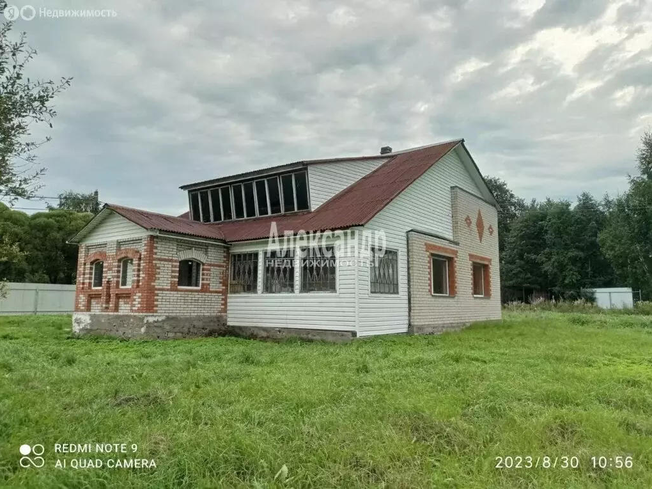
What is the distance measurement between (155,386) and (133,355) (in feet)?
13.1

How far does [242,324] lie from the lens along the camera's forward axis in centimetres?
1396

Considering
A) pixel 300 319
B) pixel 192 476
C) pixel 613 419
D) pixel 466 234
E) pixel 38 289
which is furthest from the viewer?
pixel 38 289

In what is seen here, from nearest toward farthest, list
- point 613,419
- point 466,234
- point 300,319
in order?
point 613,419 → point 300,319 → point 466,234

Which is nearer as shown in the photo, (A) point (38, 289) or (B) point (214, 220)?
(B) point (214, 220)

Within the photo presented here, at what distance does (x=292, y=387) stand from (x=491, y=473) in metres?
2.95

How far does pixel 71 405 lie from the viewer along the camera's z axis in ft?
17.1

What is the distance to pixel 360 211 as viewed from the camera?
40.5ft

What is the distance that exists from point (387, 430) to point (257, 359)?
4675 mm

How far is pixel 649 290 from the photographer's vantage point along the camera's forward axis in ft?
113

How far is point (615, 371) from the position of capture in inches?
290

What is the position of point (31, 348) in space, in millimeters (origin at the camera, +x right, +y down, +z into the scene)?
(-7072, 2502, 10375)

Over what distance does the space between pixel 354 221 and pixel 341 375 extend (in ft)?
18.1

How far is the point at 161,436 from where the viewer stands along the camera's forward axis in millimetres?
4078

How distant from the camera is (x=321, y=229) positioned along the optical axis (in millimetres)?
12023

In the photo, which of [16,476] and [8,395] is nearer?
[16,476]

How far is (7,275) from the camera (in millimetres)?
30000

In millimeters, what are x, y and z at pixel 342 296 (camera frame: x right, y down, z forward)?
(442, 1422, 11727)

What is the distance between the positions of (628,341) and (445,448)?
422 inches

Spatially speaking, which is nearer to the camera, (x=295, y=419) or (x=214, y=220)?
(x=295, y=419)

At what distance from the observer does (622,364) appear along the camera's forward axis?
8164mm

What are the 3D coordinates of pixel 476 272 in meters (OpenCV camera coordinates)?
(6.32, 1.18, 18.14)

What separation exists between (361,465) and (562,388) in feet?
11.9
